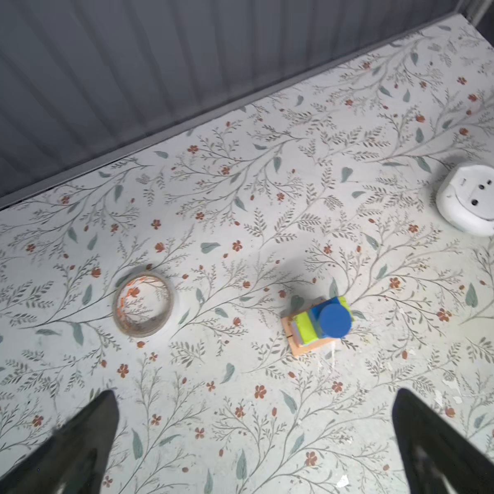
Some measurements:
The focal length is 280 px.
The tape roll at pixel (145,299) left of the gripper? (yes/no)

yes

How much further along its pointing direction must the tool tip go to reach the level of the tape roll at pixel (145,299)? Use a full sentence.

The along-axis distance from the fingertips to the tape roll at pixel (145,299) works out to 29.0 cm.

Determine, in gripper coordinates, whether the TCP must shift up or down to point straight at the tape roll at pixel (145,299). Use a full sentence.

In the gripper's own frame, the vertical direction toward the tape roll at pixel (145,299) is down.

